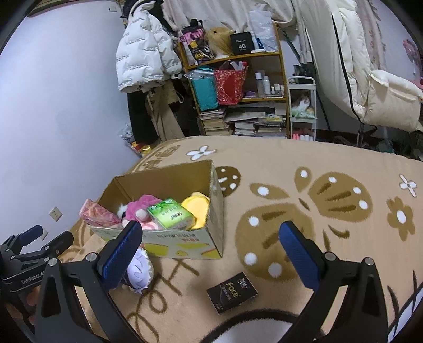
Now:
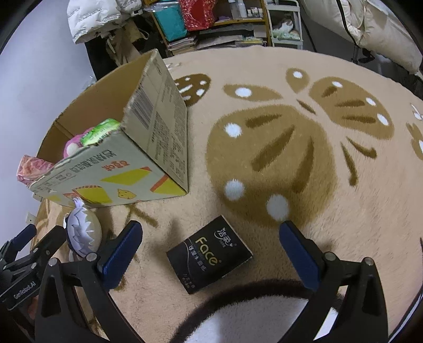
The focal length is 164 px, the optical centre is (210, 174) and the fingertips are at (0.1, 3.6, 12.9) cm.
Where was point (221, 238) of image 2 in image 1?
[241, 283]
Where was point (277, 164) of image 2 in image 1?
[278, 244]
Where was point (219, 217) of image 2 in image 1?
[241, 273]
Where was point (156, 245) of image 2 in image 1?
[198, 286]
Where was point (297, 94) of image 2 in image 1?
[300, 193]
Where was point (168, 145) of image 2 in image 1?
[217, 231]
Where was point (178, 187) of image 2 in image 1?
[218, 254]
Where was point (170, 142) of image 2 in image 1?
[218, 228]
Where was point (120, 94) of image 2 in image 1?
[178, 182]
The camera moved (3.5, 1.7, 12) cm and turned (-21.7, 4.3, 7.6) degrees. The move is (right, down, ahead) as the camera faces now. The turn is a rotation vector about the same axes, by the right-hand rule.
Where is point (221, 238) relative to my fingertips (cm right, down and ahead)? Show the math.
Same point in image 1: (241, 283)
Lens distortion: too large to triangulate
Estimated depth: about 12.7 cm
Right of the camera: about 0.8 cm
Down from the camera: about 5.2 cm
From the fingertips = (right, down, depth) - fingertips = (0.8, 5.2, 12.7) - (0.1, 3.6, 12.9) = (0.7, 1.6, -0.2) cm
Is that point where the fingertips would close? maybe
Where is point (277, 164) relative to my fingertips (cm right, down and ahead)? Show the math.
Same point in image 1: (278, 244)
Lens distortion: too large to triangulate
Estimated depth: about 16.4 cm
Right of the camera: about 7.1 cm
Down from the camera: about -1.1 cm
From the fingertips = (right, down, depth) - fingertips = (7.1, -1.1, 16.4) - (0.1, 3.6, 12.9) = (7.0, -4.7, 3.5) cm
Is that point where the fingertips would close? no
